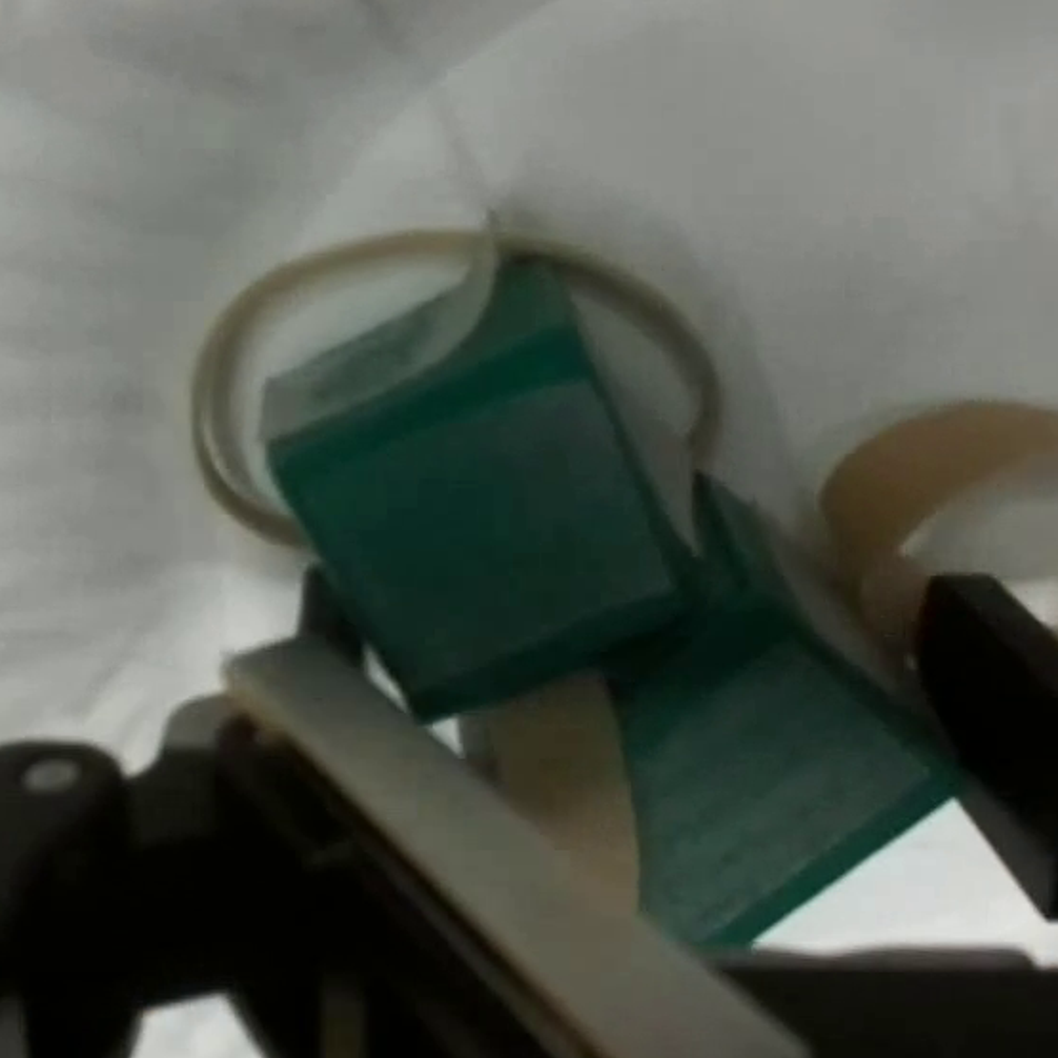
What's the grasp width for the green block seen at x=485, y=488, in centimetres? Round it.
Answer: 3 cm or so.
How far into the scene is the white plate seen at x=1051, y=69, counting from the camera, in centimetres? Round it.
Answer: That's 14 cm.
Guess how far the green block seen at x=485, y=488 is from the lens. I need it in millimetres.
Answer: Depth: 136 mm.
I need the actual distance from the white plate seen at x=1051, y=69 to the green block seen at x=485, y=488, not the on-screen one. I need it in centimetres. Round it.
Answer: Estimated: 7 cm.
